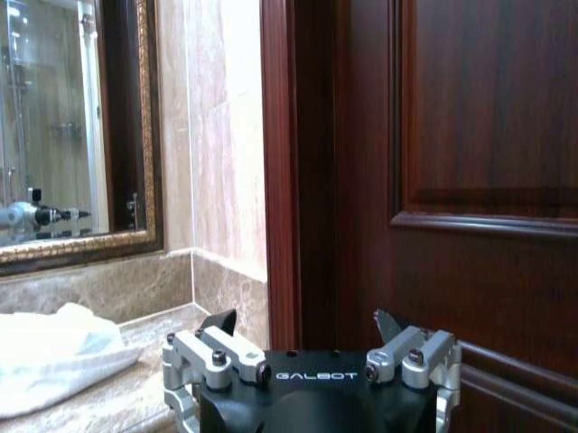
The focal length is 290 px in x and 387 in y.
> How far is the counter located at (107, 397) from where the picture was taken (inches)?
I'd say 19.1 in.
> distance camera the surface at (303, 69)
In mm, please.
516 mm or so.
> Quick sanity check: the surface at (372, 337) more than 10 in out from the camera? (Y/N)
Y.
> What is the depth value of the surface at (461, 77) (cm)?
Roughly 40.5 cm from the viewpoint.
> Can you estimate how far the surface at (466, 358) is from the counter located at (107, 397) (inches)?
roughly 22.3 in
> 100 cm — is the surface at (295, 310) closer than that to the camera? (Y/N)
Y.
